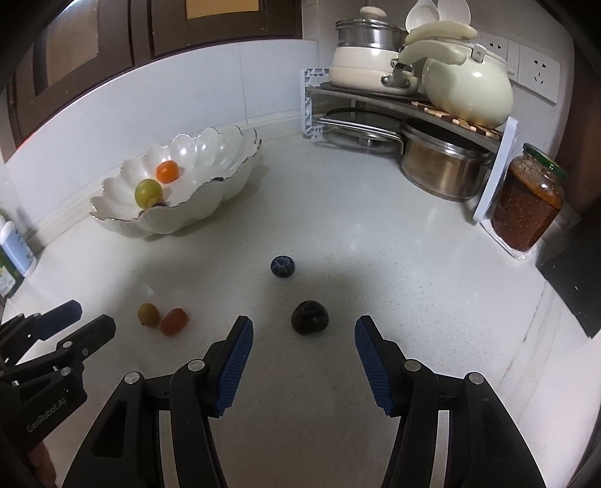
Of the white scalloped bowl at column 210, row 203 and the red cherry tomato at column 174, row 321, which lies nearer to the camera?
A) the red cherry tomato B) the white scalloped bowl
A
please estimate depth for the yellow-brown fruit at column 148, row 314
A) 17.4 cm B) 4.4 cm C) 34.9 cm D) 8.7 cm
A
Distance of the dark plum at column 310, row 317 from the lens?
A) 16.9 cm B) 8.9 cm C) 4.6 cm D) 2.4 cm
A
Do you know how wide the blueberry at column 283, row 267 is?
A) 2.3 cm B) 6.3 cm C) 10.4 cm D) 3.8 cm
A
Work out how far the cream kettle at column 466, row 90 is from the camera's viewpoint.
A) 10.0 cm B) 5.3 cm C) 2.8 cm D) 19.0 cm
D
